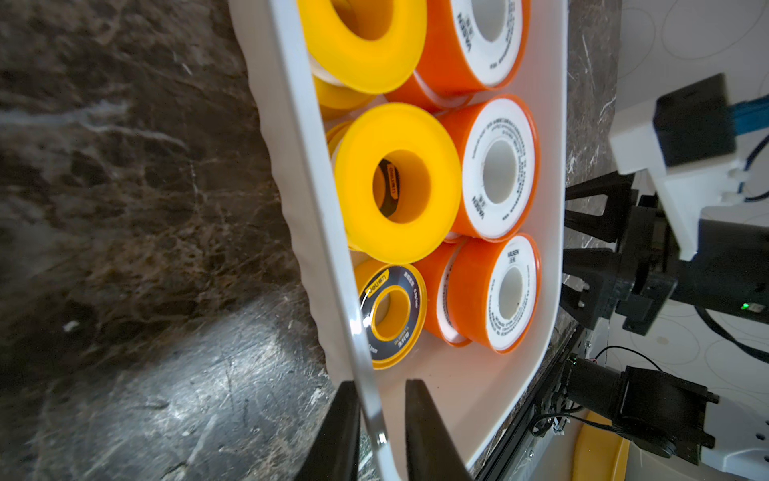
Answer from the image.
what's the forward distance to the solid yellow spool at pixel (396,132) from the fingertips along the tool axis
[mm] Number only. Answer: 47
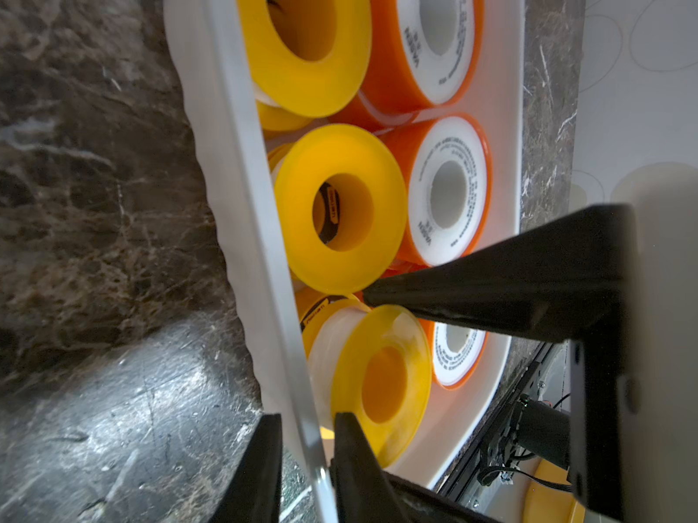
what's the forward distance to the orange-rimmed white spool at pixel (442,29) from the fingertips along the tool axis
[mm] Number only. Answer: 102
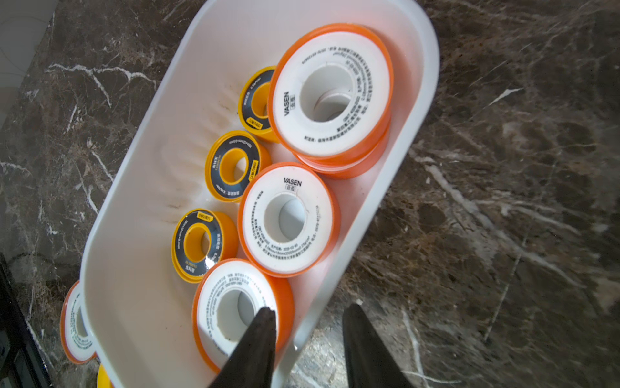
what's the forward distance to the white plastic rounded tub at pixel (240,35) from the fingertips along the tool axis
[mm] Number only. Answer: 138
